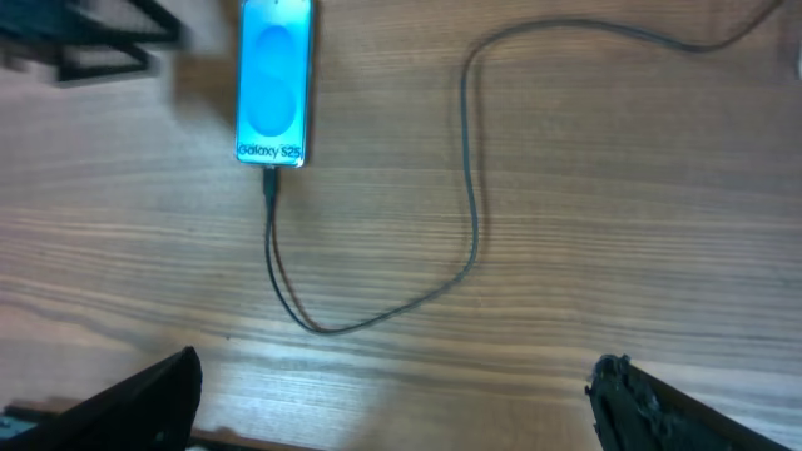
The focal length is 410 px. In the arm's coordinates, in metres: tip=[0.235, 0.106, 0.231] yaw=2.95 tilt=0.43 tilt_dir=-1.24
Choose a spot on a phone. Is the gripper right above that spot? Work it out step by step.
Phone: at (273, 80)
Where the gripper would land: (464, 251)
Offset right in the picture ≈ -0.166 m
Offset up in the picture ≈ 0.144 m
Picture right, in the arm's axes = (cos(yaw), sin(yaw)) = (cos(2.95), sin(2.95)) = (-0.982, 0.190)
Picture up, in the arm's axes = (-sin(yaw), cos(yaw)) = (-0.190, -0.982)
Move = offset right × picture right + offset up × picture up = -0.166 × (-0.982, 0.190) + 0.144 × (-0.190, -0.982) = (0.136, -0.173) m
Goal = tip + move = (0.235, 0.106) + (0.136, -0.173) = (0.371, -0.067) m
Length of the move = √(0.136² + (-0.173)²) = 0.220 m
Lined up (within 0.02 m)? 0.220 ≥ 0.02, so no
